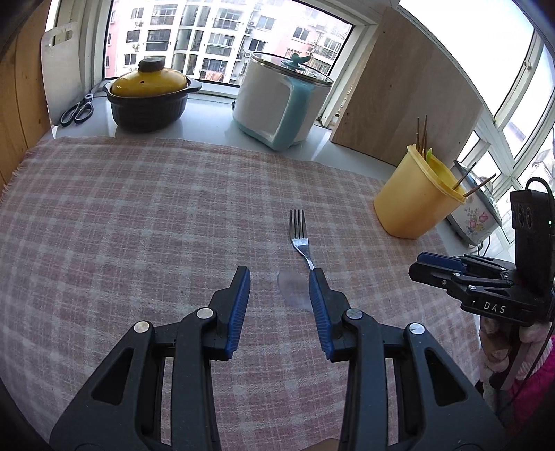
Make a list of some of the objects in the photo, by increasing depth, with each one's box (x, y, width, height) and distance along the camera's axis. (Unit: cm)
- yellow plastic container: [374, 145, 92, 94], 27.4 cm
- silver fork: [289, 209, 25, 61], 27.5 cm
- black pot: [104, 77, 98, 56], 27.5 cm
- white electric pot: [233, 52, 100, 99], 31.1 cm
- wooden board: [331, 8, 152, 159], 37.9 cm

